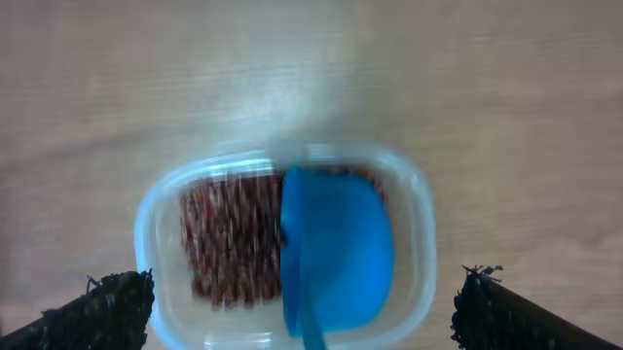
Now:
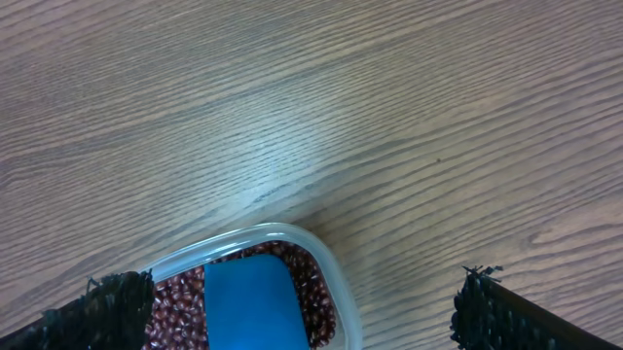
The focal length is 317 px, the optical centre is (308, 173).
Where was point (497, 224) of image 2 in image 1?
[568, 218]
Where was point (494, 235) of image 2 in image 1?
[561, 228]
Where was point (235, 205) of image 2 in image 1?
[304, 121]
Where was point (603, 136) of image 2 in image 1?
out of view
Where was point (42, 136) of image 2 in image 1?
out of view
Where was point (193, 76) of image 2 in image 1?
out of view
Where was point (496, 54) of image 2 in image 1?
out of view
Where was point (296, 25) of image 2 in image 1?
out of view
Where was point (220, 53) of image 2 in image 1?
out of view
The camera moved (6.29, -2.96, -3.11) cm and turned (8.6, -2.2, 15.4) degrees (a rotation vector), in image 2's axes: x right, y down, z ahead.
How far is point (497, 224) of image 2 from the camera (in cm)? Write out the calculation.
In image 1: (568, 218)
Lens distortion: small
Without the rotation = (568, 218) rotated by (-8.6, 2.2, -15.4) degrees = (603, 193)
Shift in x = 603 - 497 = 106 px
Pixels from centre = 603 - 308 = 295 px
Depth = (focal length × move right - pixels from centre × move ahead) / shift = (317 × 6.29 - 295 × (-3.11)) / 106 = (1993.93 - (-917.45)) / 106 = 2911.38 / 106 = 27.5 cm
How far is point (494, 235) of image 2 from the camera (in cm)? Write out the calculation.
In image 1: (561, 228)
Lens distortion: small
Without the rotation = (561, 228) rotated by (-8.6, 2.2, -15.4) degrees = (600, 205)
Shift in x = 600 - 494 = 106 px
Pixels from centre = 600 - 308 = 292 px
Depth = (focal length × move right - pixels from centre × move ahead) / shift = (317 × 6.29 - 292 × (-3.11)) / 106 = (1993.93 - (-908.12)) / 106 = 2902.05 / 106 = 27.4 cm
